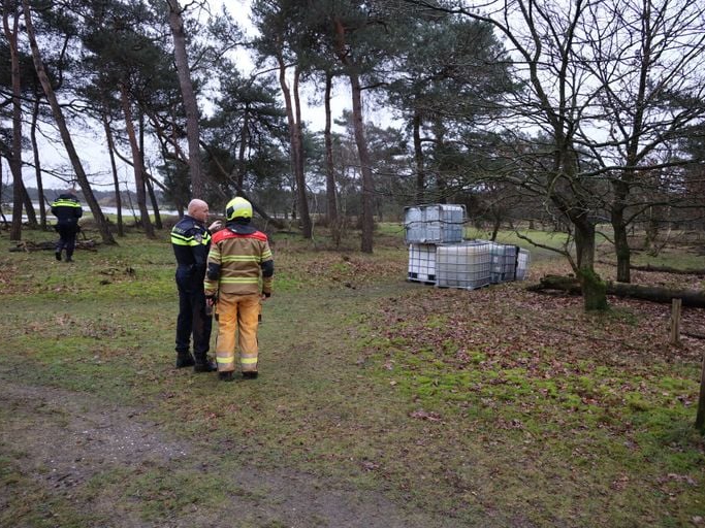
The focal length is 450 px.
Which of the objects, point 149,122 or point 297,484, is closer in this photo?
point 297,484

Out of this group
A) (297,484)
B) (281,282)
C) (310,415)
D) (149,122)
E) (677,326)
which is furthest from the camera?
(149,122)

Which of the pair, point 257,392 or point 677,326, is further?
point 677,326

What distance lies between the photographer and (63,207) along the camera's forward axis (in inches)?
463

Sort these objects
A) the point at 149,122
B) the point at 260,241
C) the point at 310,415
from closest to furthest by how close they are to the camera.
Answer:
the point at 310,415 → the point at 260,241 → the point at 149,122

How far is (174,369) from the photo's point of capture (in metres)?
5.41

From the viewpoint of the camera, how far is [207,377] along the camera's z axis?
5.18m

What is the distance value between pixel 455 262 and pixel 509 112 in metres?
5.01

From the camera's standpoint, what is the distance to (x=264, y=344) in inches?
265

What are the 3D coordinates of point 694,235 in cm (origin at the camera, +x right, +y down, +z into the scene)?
(2247, -186, 3049)

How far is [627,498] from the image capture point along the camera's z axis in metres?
3.32

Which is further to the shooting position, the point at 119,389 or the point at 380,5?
the point at 380,5

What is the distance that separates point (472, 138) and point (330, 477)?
26.0ft

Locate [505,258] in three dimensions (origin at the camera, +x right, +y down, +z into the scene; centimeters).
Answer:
(454, -17, 1365)

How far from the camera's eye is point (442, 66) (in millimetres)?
9413

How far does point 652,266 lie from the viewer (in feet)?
57.1

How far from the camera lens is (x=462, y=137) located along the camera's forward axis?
9754mm

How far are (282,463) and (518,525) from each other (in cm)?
170

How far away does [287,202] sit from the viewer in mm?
42976

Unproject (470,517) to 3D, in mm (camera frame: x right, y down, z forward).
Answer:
(767, 1657, 2988)

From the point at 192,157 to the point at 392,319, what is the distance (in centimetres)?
732

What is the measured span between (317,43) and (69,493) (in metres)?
18.4

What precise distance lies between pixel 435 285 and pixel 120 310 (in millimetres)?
8097
